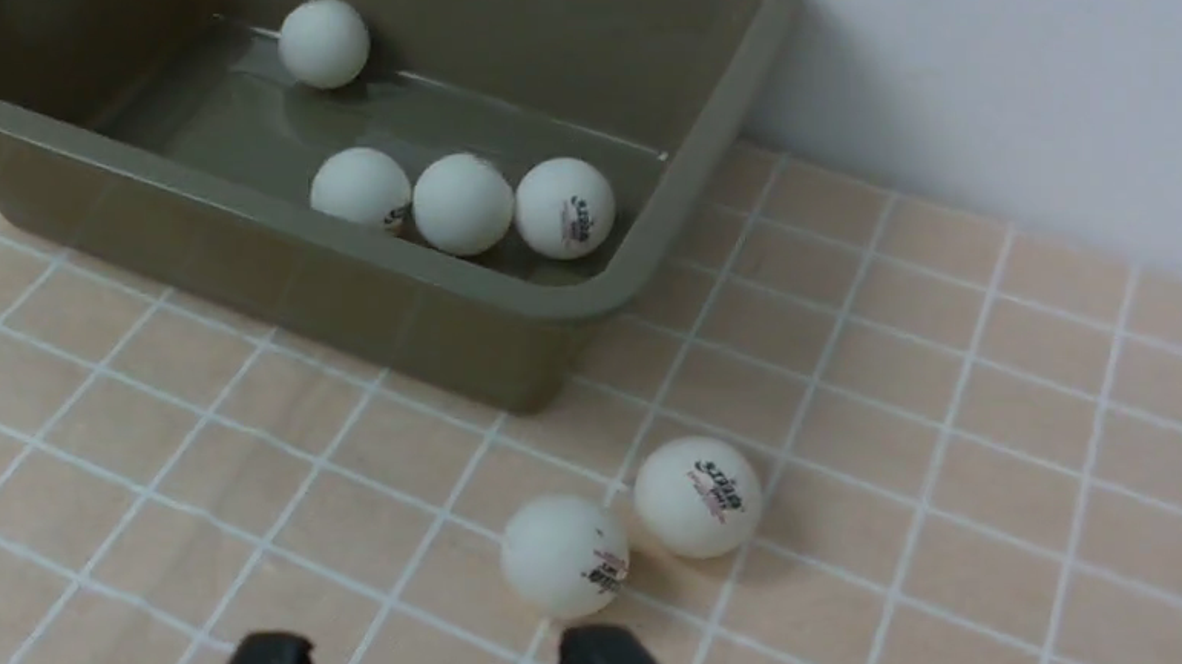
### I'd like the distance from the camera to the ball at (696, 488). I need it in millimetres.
440mm.

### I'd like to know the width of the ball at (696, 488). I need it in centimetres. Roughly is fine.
4cm.

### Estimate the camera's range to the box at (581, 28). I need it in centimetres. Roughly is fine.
59cm.

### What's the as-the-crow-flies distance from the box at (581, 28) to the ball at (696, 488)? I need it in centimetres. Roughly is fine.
24cm.

